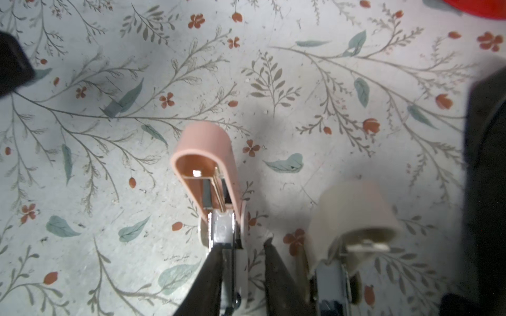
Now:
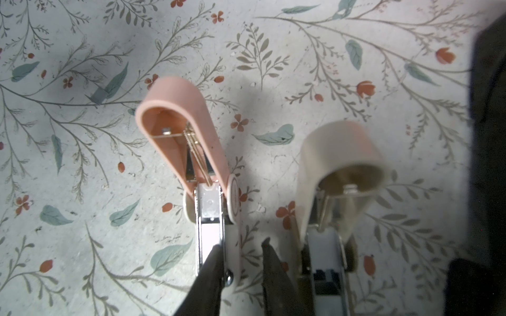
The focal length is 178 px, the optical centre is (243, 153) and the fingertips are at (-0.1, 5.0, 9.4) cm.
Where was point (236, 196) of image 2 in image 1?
[246, 221]
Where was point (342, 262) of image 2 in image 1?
[347, 295]
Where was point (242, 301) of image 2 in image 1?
out of view
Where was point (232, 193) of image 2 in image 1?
[245, 221]
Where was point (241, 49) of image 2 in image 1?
[256, 77]
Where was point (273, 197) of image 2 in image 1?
[281, 224]
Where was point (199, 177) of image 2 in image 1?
[214, 203]
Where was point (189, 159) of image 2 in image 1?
[209, 189]
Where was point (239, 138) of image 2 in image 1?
[250, 163]
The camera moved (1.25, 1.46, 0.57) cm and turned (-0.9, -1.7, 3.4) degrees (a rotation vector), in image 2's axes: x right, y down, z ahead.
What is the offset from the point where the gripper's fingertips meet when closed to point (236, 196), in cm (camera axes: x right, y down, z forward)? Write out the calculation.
Same point in image 1: (246, 221)
Lens distortion: small
With the camera's turn undone = (246, 221) rotated by (0.9, 1.7, -3.4) degrees = (255, 217)
Parallax in y = 217 - 196 = 21 px
Pixels from centre = 217 - 153 = 64 px
Depth = (focal length * move down - pixels from centre * move ahead) / parallax = (178 * 1.46 - 64 * 0.57) / 21 = (259.88 - 36.48) / 21 = 223.4 / 21 = 10.6 cm
Right of the camera: about -0.4 cm
Down from the camera: about 2.4 cm
Offset = (right, down, depth) - fingertips = (-0.4, 2.4, 10.6) - (-0.1, 5.0, 9.4) = (-0.3, -2.6, 1.2) cm
Would closing now pinch that exact spot? no
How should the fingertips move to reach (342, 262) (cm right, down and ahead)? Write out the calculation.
Same point in image 1: (347, 295)
Lens distortion: small
With the camera's turn undone = (347, 295) rotated by (0.9, 1.7, -3.4) degrees = (361, 286)
Parallax in y = 286 - 262 = 24 px
Pixels from centre = 286 - 153 = 133 px
Depth = (focal length * move down - pixels from centre * move ahead) / parallax = (178 * 1.46 - 133 * 0.57) / 24 = (259.88 - 75.81) / 24 = 184.07 / 24 = 7.7 cm
Right of the camera: about 4.3 cm
Down from the camera: about 4.4 cm
Offset = (right, down, depth) - fingertips = (4.3, 4.4, 7.7) - (-0.1, 5.0, 9.4) = (4.4, -0.6, -1.7) cm
Would closing now pinch that exact spot? maybe
